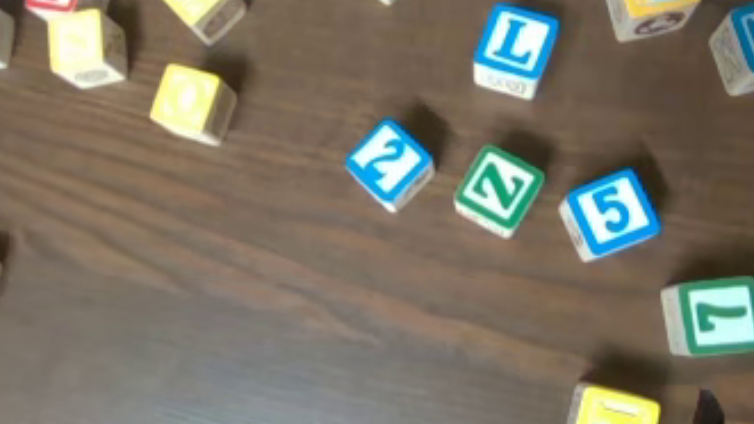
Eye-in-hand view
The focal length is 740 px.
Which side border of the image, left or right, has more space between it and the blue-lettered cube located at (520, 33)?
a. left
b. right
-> a. left
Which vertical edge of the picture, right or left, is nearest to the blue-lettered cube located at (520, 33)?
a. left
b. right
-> b. right
